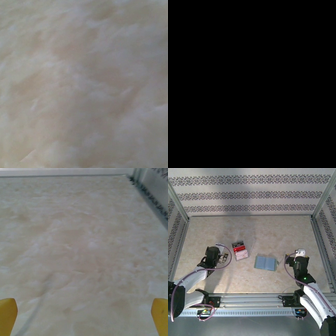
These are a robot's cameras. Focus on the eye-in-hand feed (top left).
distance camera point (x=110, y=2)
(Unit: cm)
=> 29.6 centimeters
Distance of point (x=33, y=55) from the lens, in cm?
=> 30.7 centimeters
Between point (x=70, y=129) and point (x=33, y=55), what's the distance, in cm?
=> 14.0 centimeters
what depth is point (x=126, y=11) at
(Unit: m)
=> 0.273 meters
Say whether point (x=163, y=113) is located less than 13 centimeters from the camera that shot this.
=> No
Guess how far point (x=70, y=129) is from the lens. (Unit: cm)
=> 22.0 centimeters
